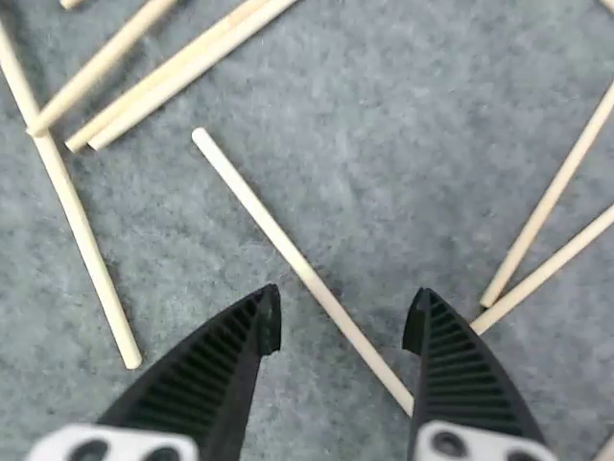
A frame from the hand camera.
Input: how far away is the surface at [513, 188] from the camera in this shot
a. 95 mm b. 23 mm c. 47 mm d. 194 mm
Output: d. 194 mm
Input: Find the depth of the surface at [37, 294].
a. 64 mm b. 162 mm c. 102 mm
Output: b. 162 mm
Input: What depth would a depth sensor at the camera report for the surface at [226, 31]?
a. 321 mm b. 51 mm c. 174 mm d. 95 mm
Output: c. 174 mm
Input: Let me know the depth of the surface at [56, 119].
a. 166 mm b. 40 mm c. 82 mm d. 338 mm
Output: a. 166 mm
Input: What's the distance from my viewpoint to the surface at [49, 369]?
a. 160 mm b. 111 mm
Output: a. 160 mm
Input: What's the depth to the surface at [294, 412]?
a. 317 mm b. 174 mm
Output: b. 174 mm
